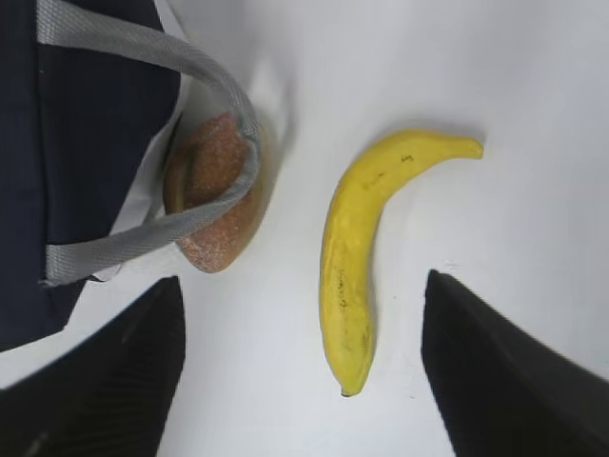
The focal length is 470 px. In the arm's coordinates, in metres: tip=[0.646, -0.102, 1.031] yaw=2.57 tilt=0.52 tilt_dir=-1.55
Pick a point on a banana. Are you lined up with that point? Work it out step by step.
Banana: pixel (357, 258)
Going straight down, the gripper lands at: (392, 242)
Offset right in the picture: about -0.021 m
Offset up in the picture: about -0.009 m
Picture right, in the arm's axes = (cos(yaw), sin(yaw)) = (cos(2.57), sin(2.57)) = (-0.841, 0.541)
Picture up, in the arm's axes = (-sin(yaw), cos(yaw)) = (-0.541, -0.841)
Move = offset right * picture right + offset up * picture up = -0.021 * (-0.841, 0.541) + (-0.009) * (-0.541, -0.841) = (0.023, -0.004) m
Goal = tip + move = (0.646, -0.102) + (0.023, -0.004) = (0.669, -0.106) m
Distance to move = sqrt(0.023^2 + (-0.004)^2) = 0.023 m
Lined up (within 0.02 m)? 0.023 >= 0.02, so no
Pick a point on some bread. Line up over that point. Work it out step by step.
Bread: pixel (226, 236)
Going straight down, the gripper lands at: (392, 242)
Offset right in the picture: about -0.107 m
Offset up in the picture: about 0.007 m
Picture right, in the arm's axes = (cos(yaw), sin(yaw)) = (cos(2.57), sin(2.57)) = (-0.841, 0.541)
Picture up, in the arm's axes = (-sin(yaw), cos(yaw)) = (-0.541, -0.841)
Move = offset right * picture right + offset up * picture up = -0.107 * (-0.841, 0.541) + 0.007 * (-0.541, -0.841) = (0.086, -0.064) m
Goal = tip + move = (0.646, -0.102) + (0.086, -0.064) = (0.732, -0.166) m
Distance to move = sqrt(0.086^2 + (-0.064)^2) = 0.107 m
Lined up before the move (within 0.02 m)? 0.107 >= 0.02, so no
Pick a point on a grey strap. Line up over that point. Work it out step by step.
Grey strap: pixel (144, 233)
Going straight down, the gripper lands at: (392, 242)
Offset right in the picture: about -0.119 m
Offset up in the picture: about 0.013 m
Picture right, in the arm's axes = (cos(yaw), sin(yaw)) = (cos(2.57), sin(2.57)) = (-0.841, 0.541)
Picture up, in the arm's axes = (-sin(yaw), cos(yaw)) = (-0.541, -0.841)
Move = offset right * picture right + offset up * picture up = -0.119 * (-0.841, 0.541) + 0.013 * (-0.541, -0.841) = (0.093, -0.075) m
Goal = tip + move = (0.646, -0.102) + (0.093, -0.075) = (0.739, -0.177) m
Distance to move = sqrt(0.093^2 + (-0.075)^2) = 0.119 m
Lined up before the move (within 0.02 m)? 0.119 >= 0.02, so no
